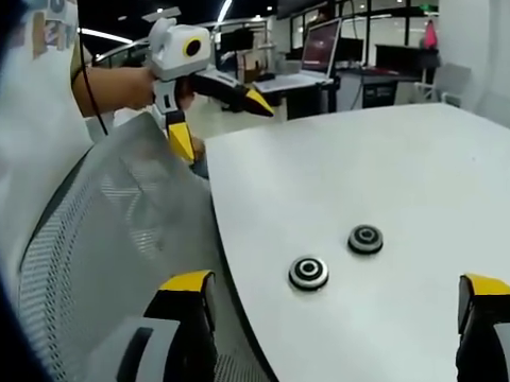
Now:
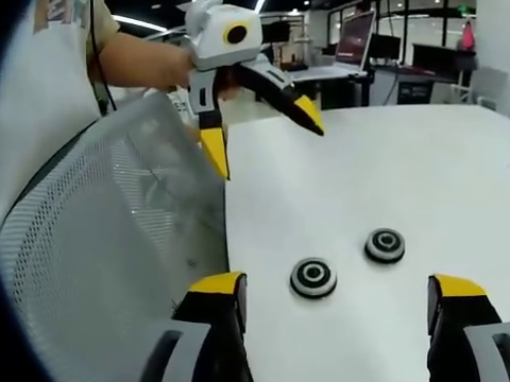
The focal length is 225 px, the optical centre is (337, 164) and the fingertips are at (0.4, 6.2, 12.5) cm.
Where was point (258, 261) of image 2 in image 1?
[254, 260]
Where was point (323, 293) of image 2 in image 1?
[318, 285]
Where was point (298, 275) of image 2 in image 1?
[295, 270]
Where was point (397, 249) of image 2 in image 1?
[377, 242]
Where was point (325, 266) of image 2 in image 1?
[318, 262]
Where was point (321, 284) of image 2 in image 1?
[316, 277]
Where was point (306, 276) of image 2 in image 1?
[303, 271]
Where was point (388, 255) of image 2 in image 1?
[369, 247]
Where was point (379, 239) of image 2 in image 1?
[360, 234]
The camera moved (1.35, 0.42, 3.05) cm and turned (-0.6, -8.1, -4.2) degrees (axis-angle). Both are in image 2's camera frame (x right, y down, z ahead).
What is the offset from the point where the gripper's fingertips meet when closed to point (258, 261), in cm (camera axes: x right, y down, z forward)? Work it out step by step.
In image 1: (254, 260)
Lens distortion: too large to triangulate
Depth by eye: about 21.7 cm
Right of the camera: about -8.6 cm
Down from the camera: about 10.6 cm
From the fingertips = (right, down, depth) - fingertips = (-8.6, 10.6, 21.7) - (0.4, 6.2, 12.5) = (-9.0, 4.4, 9.2) cm
Would closing now pinch that exact spot? no
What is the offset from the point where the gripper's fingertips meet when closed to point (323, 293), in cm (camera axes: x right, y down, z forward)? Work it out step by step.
In image 1: (318, 285)
Lens distortion: too large to triangulate
Depth by eye: about 18.1 cm
Right of the camera: about -1.3 cm
Down from the camera: about 11.8 cm
From the fingertips = (right, down, depth) - fingertips = (-1.3, 11.8, 18.1) - (0.4, 6.2, 12.5) = (-1.7, 5.6, 5.6) cm
Would closing now pinch that exact spot? no
